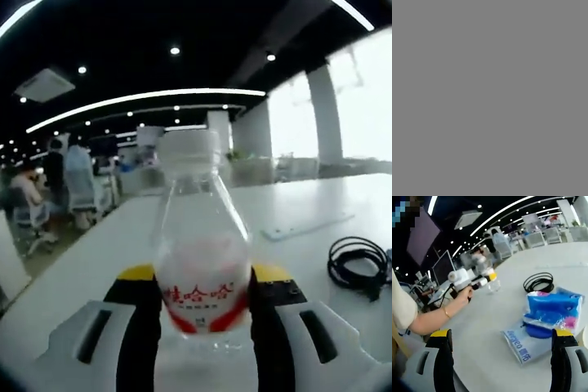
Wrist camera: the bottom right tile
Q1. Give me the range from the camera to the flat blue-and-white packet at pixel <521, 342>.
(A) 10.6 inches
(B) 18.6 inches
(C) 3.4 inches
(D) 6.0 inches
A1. (D)

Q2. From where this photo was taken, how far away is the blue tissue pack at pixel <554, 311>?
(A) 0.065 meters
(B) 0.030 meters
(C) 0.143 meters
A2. (C)

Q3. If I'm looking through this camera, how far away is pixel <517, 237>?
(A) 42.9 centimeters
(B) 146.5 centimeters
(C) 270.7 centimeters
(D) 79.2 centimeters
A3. (C)

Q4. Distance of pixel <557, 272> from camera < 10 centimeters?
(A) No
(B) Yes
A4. (A)

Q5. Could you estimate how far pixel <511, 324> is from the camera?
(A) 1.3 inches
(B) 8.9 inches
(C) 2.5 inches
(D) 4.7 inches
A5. (B)

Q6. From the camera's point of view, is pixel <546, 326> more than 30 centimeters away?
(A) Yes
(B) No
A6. (B)

